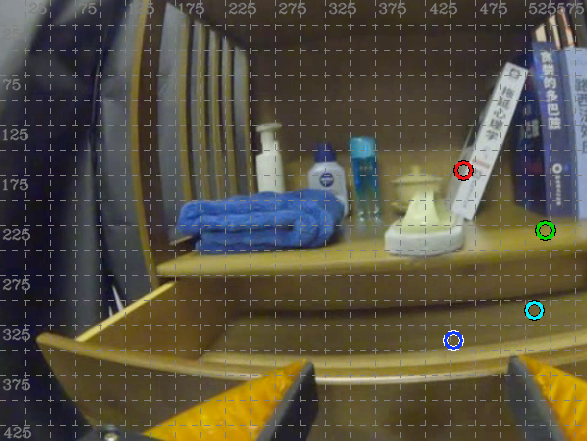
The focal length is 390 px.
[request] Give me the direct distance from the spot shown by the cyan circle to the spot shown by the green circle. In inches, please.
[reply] 4.6 inches.
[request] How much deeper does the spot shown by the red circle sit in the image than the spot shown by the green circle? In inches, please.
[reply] 5.8 inches.
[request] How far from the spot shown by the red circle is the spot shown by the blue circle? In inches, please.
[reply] 10.9 inches.
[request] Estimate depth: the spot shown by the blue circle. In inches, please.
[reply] 14.5 inches.
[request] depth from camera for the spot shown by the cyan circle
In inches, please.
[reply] 15.2 inches.
